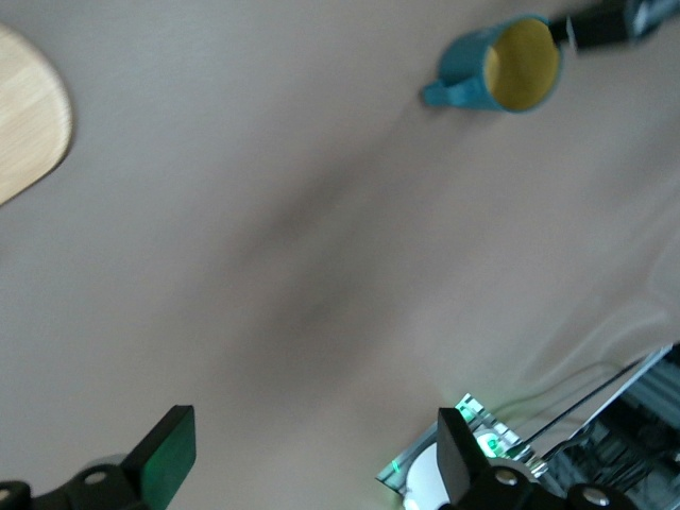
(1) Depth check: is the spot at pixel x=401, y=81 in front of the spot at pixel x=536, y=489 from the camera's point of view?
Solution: no
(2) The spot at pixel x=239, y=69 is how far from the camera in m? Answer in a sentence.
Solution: Measured from the camera, the spot at pixel x=239, y=69 is 0.390 m away.
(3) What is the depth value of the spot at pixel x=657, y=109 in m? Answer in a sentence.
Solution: In this image, the depth of the spot at pixel x=657, y=109 is roughly 0.531 m.
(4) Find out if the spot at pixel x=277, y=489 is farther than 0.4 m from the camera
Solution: yes
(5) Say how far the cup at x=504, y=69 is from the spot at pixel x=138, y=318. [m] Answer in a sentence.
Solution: The 3D distance between the cup at x=504, y=69 and the spot at pixel x=138, y=318 comes to 0.472 m.
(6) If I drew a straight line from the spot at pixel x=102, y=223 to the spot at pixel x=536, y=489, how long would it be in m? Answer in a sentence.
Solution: The real-world distance between the spot at pixel x=102, y=223 and the spot at pixel x=536, y=489 is approximately 0.428 m.
